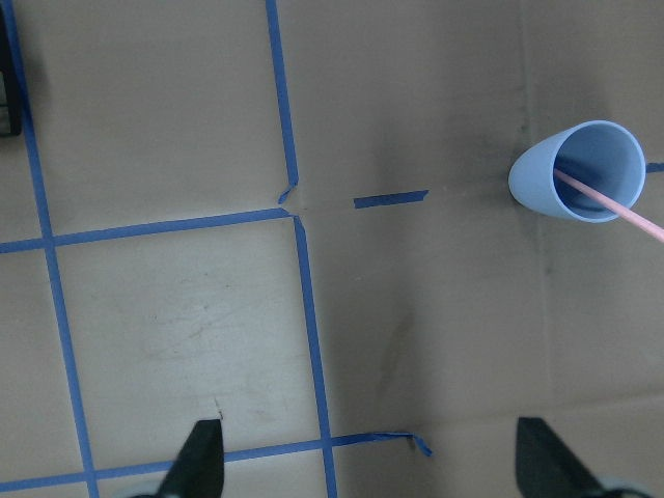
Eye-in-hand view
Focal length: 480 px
the spot at (304,182) depth from viewpoint ... 46.7 cm
the spot at (637,119) camera depth ... 47.9 cm
measured depth of the spot at (335,396) ... 48.9 cm
the spot at (288,367) camera distance ... 48.4 cm
distance from the spot at (72,63) to the spot at (330,406) ... 41.3 cm
the spot at (350,167) depth ... 46.8 cm
